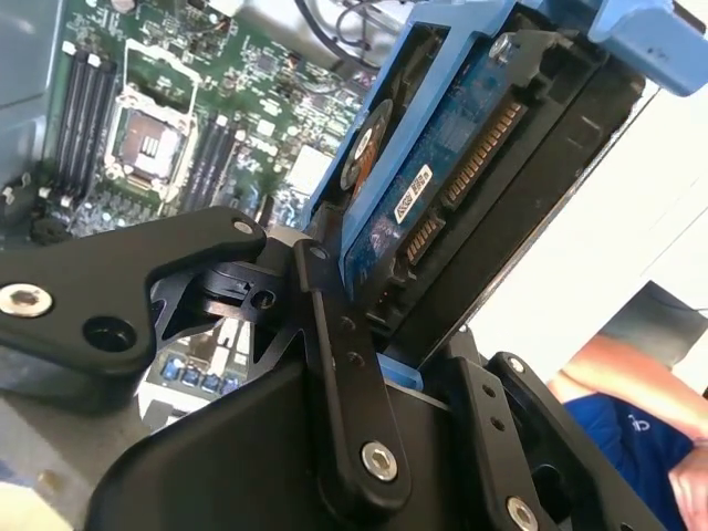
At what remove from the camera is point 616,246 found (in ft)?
1.77

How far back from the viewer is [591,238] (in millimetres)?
530

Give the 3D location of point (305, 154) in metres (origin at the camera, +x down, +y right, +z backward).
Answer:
(-0.116, -0.049, -0.439)

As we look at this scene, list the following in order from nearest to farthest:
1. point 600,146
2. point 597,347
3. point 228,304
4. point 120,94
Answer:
1. point 600,146
2. point 228,304
3. point 120,94
4. point 597,347

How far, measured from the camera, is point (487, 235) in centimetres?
9.2

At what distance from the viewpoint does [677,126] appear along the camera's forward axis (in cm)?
46.0

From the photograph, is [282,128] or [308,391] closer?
[308,391]

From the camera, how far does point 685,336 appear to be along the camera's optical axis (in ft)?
3.32

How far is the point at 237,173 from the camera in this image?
44.9cm

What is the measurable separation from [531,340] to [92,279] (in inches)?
24.75

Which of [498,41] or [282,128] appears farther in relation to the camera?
[282,128]

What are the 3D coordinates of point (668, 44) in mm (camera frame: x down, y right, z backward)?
(-36, 51, -70)

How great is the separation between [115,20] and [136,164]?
128 mm

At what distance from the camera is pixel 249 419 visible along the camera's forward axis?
0.07 m

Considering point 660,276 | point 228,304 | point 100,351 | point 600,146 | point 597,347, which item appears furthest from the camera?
point 597,347

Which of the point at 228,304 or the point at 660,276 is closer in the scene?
the point at 228,304

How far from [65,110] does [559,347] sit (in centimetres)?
66.8

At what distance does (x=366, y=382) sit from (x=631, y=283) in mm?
620

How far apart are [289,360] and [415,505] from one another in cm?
3.4

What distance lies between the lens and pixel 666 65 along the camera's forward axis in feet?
0.24

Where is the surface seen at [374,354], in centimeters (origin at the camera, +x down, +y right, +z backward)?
(1.7, 0.4, -8.5)

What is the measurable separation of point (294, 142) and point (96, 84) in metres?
0.19

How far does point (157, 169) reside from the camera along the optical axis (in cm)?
44.3
